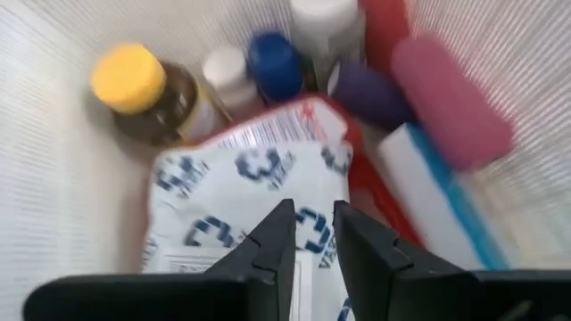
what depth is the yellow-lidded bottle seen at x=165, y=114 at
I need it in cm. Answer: 21.2 centimetres
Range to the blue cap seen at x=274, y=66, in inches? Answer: 9.1 inches
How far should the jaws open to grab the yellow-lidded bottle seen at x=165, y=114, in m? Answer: 0.067 metres
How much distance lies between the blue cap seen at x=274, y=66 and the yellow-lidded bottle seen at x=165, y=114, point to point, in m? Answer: 0.092 metres
